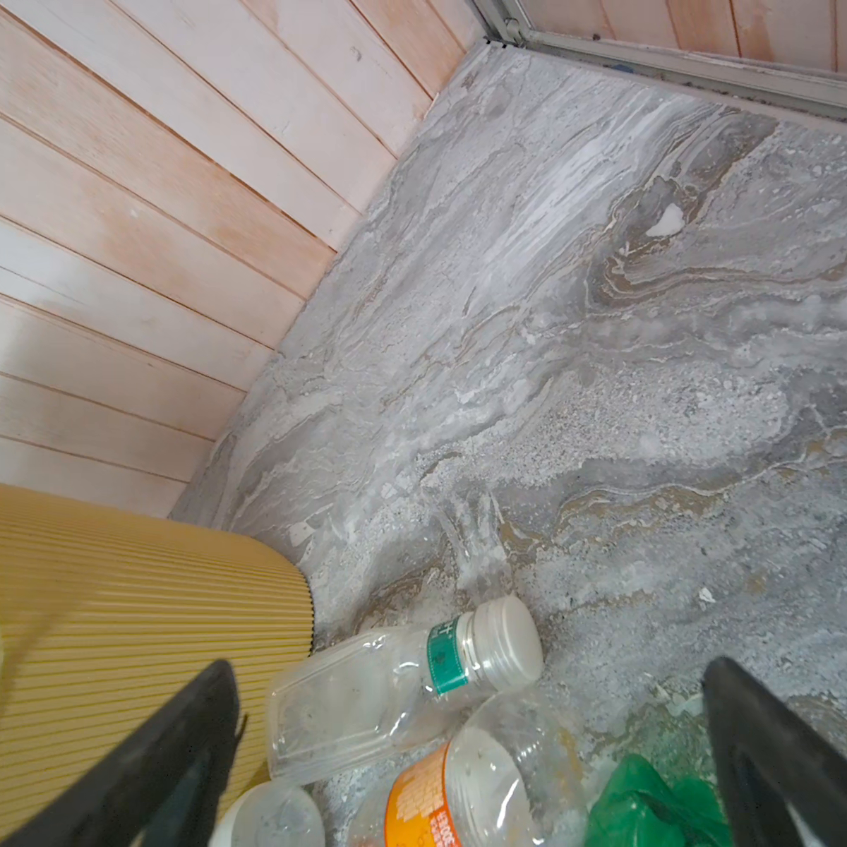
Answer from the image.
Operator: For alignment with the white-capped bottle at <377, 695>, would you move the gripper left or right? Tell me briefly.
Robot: With the gripper as reference, the white-capped bottle at <377, 695> sits to the left.
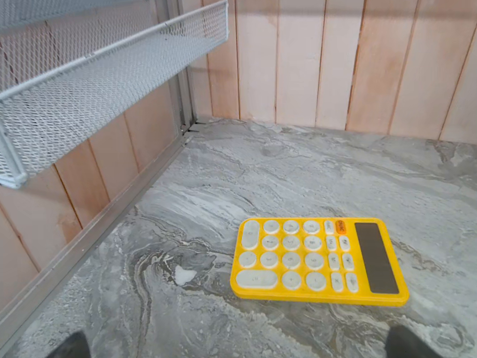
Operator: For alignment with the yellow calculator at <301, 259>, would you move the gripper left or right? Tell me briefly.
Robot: With the gripper as reference, the yellow calculator at <301, 259> sits to the right.
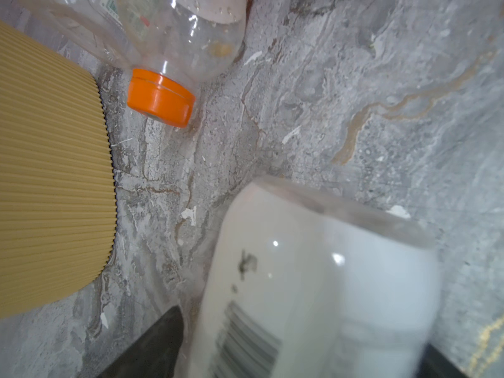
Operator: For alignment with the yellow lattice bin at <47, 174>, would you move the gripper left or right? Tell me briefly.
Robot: With the gripper as reference, the yellow lattice bin at <47, 174> sits to the left.
